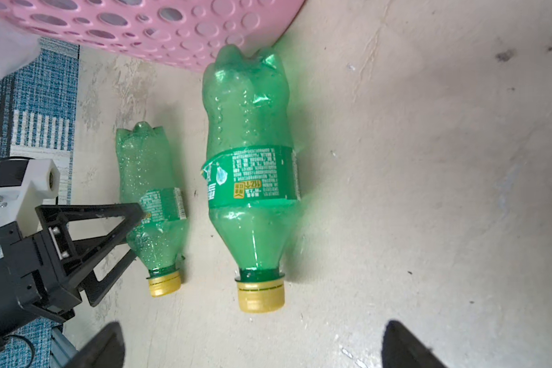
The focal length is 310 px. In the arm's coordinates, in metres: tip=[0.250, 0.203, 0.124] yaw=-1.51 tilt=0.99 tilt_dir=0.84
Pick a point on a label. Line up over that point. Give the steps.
Label: pixel (249, 173)
Going straight down, the gripper lands at: (394, 287)
Error right in the picture ≈ -0.056 m
Error up in the picture ≈ 0.061 m
Picture right, in the arm's axes = (cos(yaw), sin(yaw)) = (cos(-1.51), sin(-1.51)) = (0.061, -0.998)
Picture up, in the arm's axes = (-sin(yaw), cos(yaw)) = (0.998, 0.061)
Move = error right × picture right + error up × picture up = -0.056 × (0.061, -0.998) + 0.061 × (0.998, 0.061) = (0.057, 0.060) m
Goal = tip + move = (0.250, 0.203) + (0.057, 0.060) = (0.307, 0.263) m
Distance to move = √(0.057² + 0.060²) = 0.083 m
Lined up before the move (within 0.02 m)? 0.083 ≥ 0.02, so no
